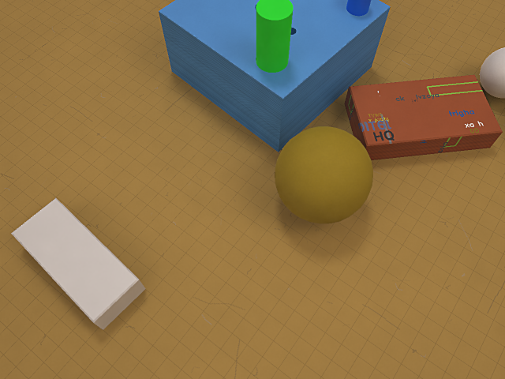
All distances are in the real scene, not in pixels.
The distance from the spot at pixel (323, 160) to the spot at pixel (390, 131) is 7.8 cm.
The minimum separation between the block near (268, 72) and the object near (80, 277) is 12.3 cm.
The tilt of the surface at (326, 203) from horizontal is 63 degrees.
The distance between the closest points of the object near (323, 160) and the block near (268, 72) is 1.4 cm.
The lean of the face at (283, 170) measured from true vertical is 28 degrees.
